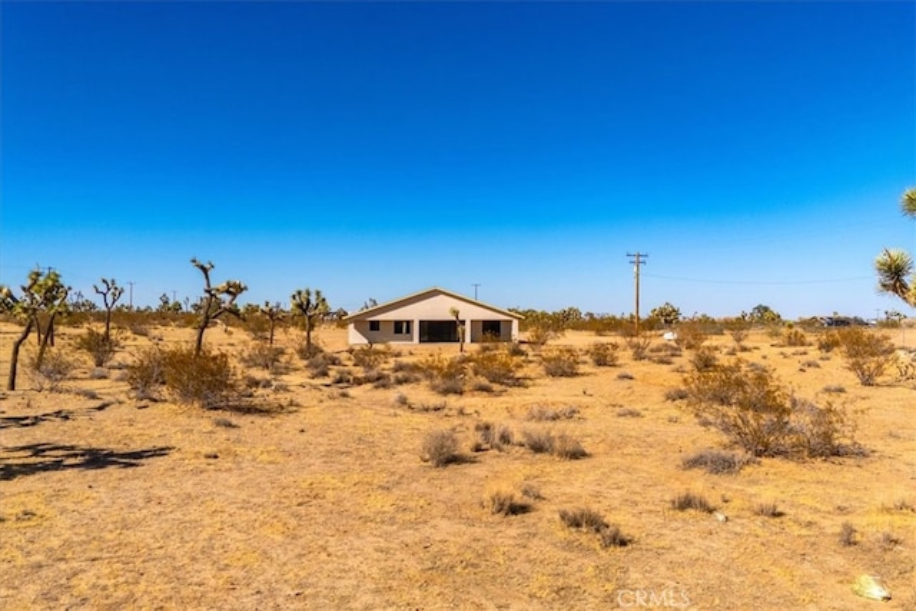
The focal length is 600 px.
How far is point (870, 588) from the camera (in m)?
5.31
